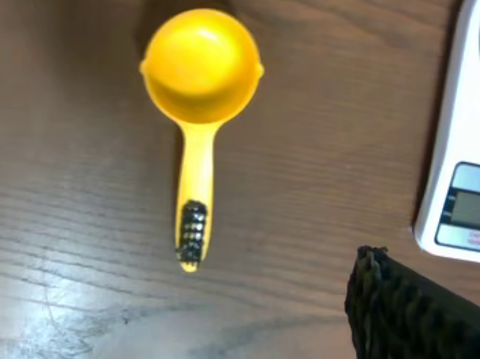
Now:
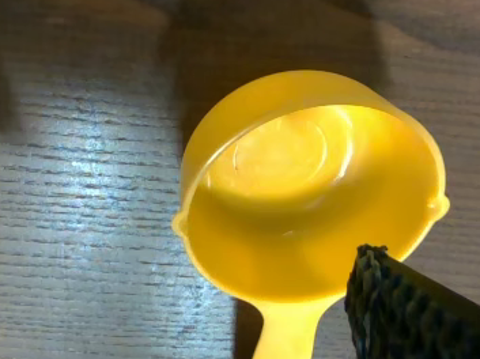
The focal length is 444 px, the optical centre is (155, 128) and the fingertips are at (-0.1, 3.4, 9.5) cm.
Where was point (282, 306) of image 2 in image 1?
[193, 128]
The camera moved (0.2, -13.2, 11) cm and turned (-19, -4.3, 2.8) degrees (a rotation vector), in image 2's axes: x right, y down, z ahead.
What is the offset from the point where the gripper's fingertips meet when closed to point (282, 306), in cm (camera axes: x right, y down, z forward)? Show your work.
Match in image 1: (193, 128)
Lens distortion: small
Without the rotation = (193, 128) rotated by (19, 4.3, -2.8) degrees = (227, -29)
Shift in y = -29 - 306 = -335 px
Pixels from centre = -29 - 128 = -157 px
Depth = (focal length × move down - pixels from centre × move ahead) / shift = (444 × (-13.2) - (-157) × 11) / (-335) = (-5860.8 - (-1727)) / (-335) = -4133.8 / (-335) = 12.3 cm
Right of the camera = (x - centre x) × depth / focal length = (282 - 155) × 12.3 / 444 = 3.5 cm
Down from the camera = (y - centre y) × depth / focal length = (306 - 128) × 12.3 / 444 = 4.9 cm
Offset = (right, down, depth) - fingertips = (3.5, 4.9, 12.3) - (-0.1, 3.4, 9.5) = (3.6, 1.5, 2.8) cm
Would closing now pinch that exact spot? no
